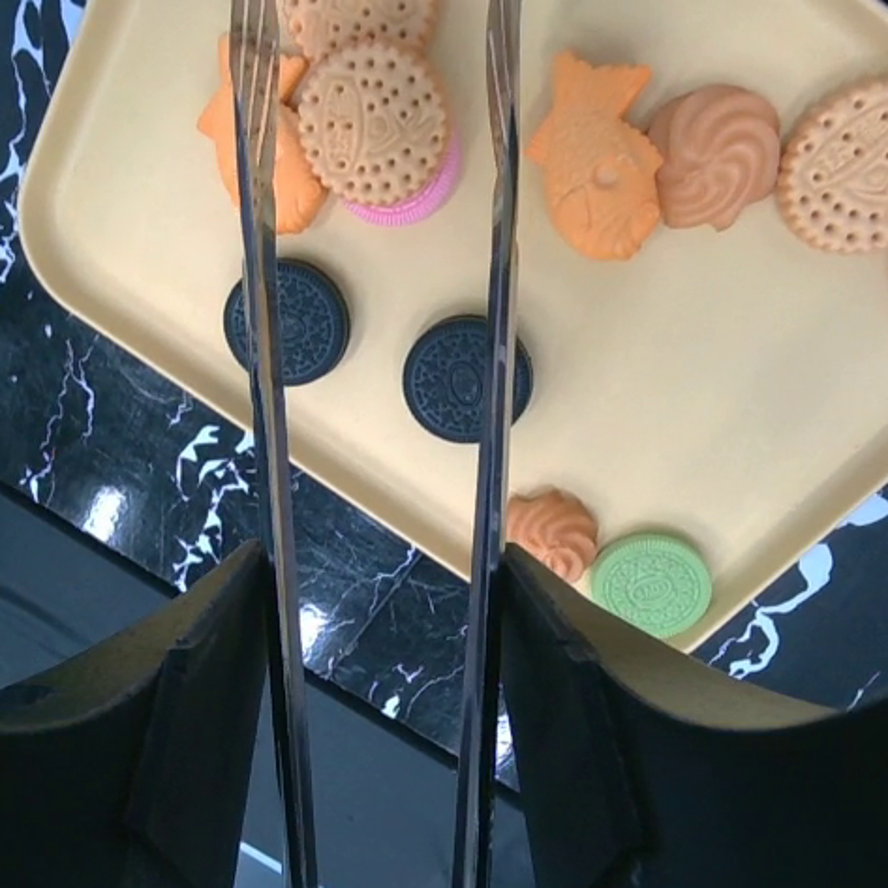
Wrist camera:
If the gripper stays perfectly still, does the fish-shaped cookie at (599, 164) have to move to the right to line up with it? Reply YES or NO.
NO.
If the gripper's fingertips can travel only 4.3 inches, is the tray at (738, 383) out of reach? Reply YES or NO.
YES.
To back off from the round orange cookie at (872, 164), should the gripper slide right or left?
Left.
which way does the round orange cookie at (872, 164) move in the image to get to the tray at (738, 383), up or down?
Down.
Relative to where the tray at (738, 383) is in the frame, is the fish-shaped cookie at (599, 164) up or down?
Up.
